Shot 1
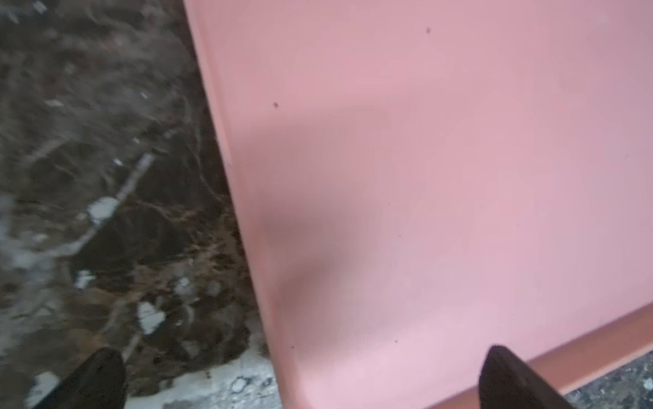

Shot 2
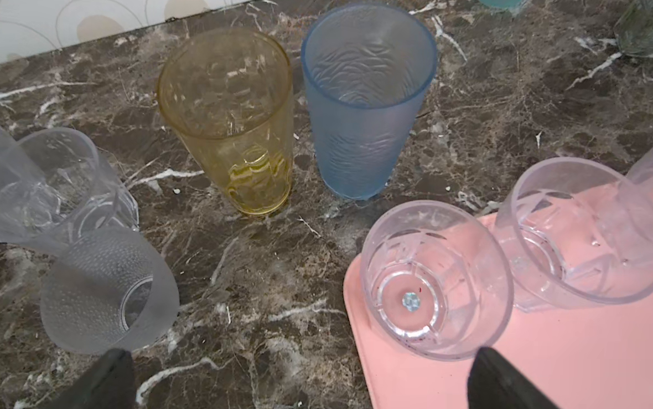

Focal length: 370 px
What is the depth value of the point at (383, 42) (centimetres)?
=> Around 25.2 cm
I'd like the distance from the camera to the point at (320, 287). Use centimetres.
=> Around 31.1 cm
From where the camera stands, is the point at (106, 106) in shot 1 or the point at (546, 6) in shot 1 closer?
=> The point at (106, 106) in shot 1
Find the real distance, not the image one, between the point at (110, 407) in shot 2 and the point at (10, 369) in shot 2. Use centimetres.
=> Around 29.4 cm
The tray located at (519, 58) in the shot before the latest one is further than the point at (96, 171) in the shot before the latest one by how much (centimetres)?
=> Around 4.1 cm
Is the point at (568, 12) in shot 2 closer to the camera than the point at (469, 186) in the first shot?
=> No
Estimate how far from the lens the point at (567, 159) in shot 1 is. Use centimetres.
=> Around 17.5 cm
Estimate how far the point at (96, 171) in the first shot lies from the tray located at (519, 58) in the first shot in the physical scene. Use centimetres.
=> Around 18.0 cm
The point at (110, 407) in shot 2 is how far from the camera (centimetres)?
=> Around 8.6 cm
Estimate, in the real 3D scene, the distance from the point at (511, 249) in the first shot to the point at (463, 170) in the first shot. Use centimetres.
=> Around 3.9 cm
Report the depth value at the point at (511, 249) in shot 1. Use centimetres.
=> Around 16.8 cm
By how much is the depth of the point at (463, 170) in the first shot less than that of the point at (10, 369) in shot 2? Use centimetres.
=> 12.7 cm
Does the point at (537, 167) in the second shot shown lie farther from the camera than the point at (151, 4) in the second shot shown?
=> No
